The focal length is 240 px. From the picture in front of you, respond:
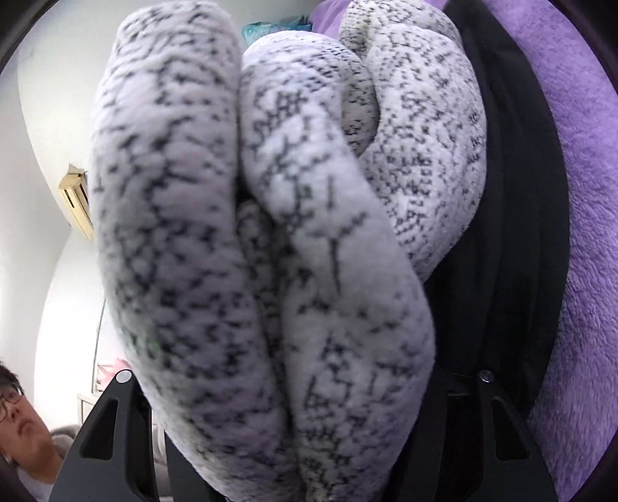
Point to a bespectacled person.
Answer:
(19,417)

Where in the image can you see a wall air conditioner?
(77, 201)

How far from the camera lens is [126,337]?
0.125 feet

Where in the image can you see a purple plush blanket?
[579, 232]
